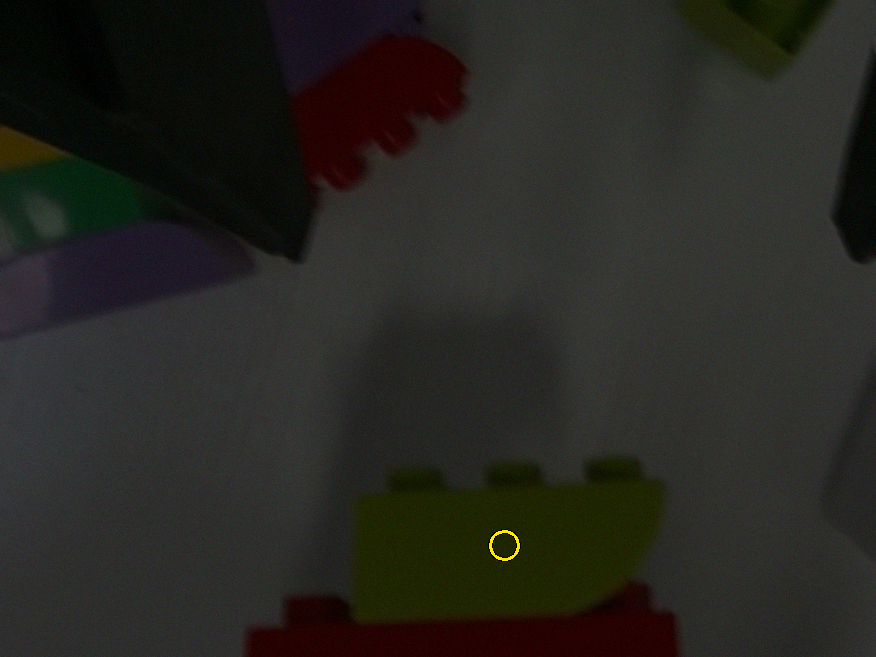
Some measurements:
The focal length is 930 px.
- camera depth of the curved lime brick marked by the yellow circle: 14.0 cm
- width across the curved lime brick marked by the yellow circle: 2.4 cm
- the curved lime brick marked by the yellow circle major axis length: 4.6 cm
